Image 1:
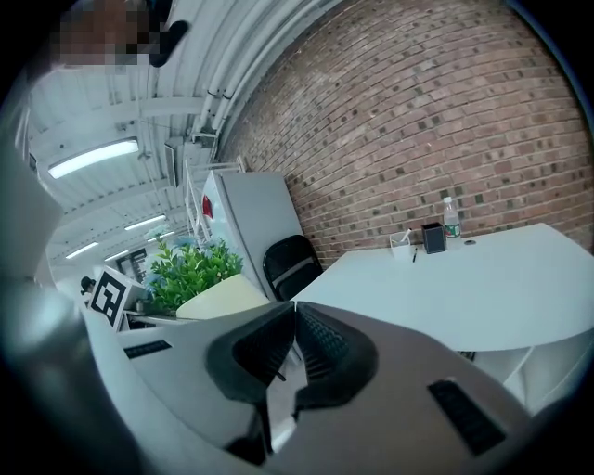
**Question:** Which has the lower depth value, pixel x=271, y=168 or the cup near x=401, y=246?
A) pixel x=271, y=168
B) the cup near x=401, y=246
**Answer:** B

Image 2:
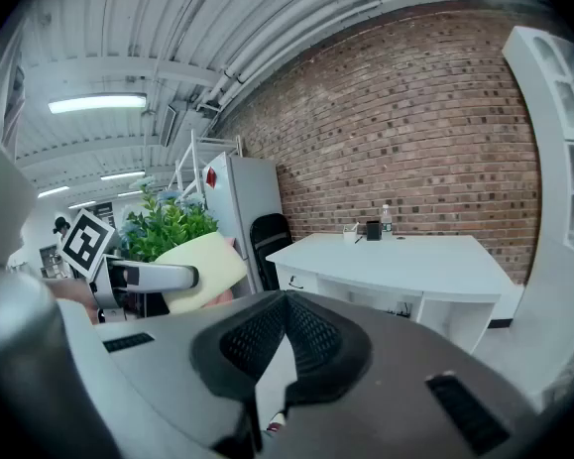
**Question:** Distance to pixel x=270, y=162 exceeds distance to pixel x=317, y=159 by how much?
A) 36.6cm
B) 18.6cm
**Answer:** B

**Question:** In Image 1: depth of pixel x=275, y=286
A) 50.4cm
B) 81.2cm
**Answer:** B

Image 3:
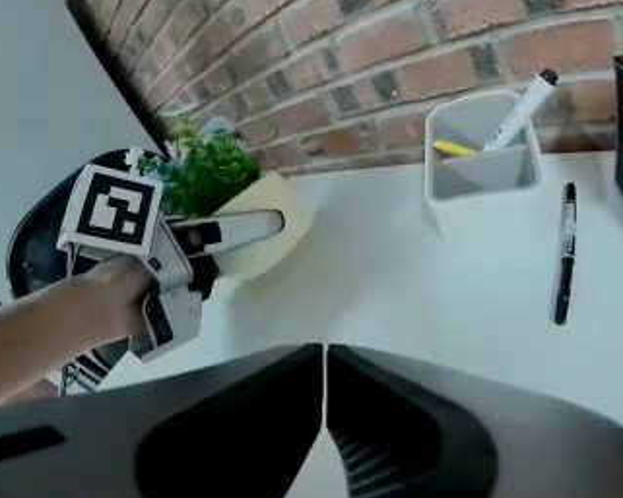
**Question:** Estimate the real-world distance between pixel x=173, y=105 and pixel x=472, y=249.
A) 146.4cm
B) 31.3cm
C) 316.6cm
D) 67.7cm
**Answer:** D

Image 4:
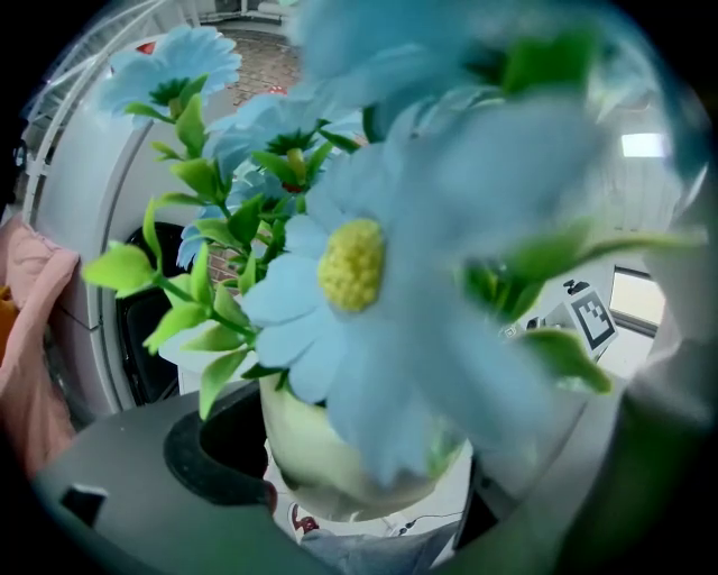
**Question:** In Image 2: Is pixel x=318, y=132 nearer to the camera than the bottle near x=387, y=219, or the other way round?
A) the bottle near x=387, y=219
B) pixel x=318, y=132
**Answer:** A

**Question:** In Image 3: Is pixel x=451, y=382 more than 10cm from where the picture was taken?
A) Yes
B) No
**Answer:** B

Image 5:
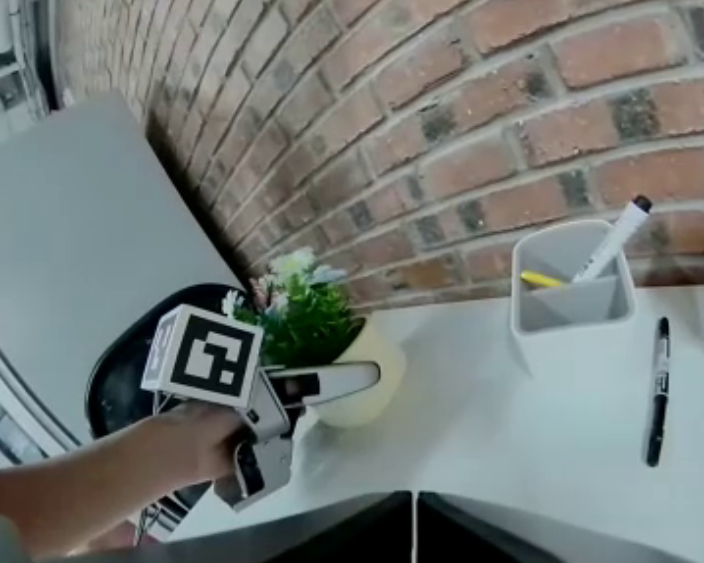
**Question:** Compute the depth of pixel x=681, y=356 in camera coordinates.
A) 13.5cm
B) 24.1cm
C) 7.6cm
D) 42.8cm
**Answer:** A

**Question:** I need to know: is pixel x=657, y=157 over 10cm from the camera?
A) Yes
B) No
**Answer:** A

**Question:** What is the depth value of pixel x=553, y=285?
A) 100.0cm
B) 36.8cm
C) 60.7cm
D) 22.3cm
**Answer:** D

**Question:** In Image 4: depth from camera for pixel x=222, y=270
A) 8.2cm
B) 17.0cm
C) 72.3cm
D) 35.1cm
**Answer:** C

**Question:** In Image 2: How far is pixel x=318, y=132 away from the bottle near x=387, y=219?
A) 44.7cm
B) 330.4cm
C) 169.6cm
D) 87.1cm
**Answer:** D

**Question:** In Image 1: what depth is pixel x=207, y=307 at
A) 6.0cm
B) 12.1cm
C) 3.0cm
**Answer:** B

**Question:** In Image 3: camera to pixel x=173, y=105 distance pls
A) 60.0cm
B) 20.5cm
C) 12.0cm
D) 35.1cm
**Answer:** A

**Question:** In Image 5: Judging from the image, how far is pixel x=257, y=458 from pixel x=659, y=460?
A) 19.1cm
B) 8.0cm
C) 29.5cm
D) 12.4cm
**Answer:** C

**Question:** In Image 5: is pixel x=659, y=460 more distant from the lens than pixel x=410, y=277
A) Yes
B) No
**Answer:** B

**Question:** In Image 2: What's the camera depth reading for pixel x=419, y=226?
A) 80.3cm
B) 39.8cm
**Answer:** A

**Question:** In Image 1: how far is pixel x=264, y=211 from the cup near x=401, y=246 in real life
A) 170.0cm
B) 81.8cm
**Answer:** B

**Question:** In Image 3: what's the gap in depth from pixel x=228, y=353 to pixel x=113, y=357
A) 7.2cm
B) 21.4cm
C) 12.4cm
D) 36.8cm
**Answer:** B

